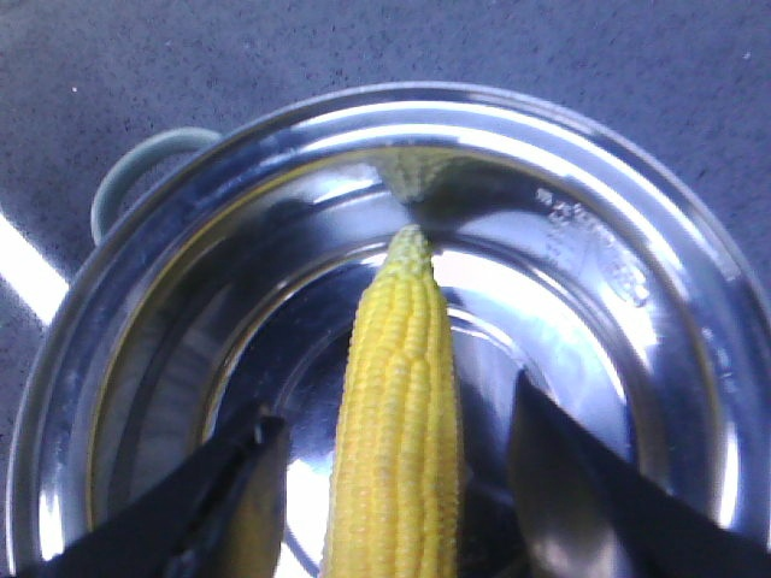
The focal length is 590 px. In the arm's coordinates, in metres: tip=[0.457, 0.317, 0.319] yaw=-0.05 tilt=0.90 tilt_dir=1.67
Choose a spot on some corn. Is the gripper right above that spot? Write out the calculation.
Corn: pixel (394, 496)
Spot straight below the gripper: (452, 517)
Error right in the picture ≈ -0.018 m
Error up in the picture ≈ 0.006 m
Picture right, in the arm's axes = (cos(yaw), sin(yaw)) = (cos(-0.05), sin(-0.05)) = (0.999, -0.050)
Picture up, in the arm's axes = (-sin(yaw), cos(yaw)) = (0.050, 0.999)
Move = error right * picture right + error up * picture up = -0.018 * (0.999, -0.050) + 0.006 * (0.050, 0.999) = (-0.018, 0.007) m
Goal = tip + move = (0.457, 0.317) + (-0.018, 0.007) = (0.439, 0.324) m
Length of the move = sqrt((-0.018)^2 + 0.007^2) = 0.019 m
Lined up (within 0.02 m)? 0.019 < 0.02, so yes
